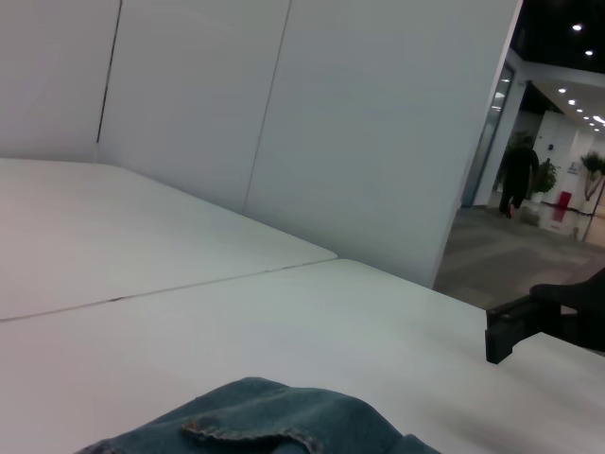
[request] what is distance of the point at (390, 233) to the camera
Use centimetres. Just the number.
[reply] 96.8
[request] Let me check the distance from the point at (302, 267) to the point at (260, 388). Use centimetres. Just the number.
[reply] 41.4
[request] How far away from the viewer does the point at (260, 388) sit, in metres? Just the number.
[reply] 0.423
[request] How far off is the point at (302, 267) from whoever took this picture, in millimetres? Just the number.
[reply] 831
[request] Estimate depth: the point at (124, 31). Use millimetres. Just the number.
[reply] 1251
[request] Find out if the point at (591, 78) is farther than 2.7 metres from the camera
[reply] yes
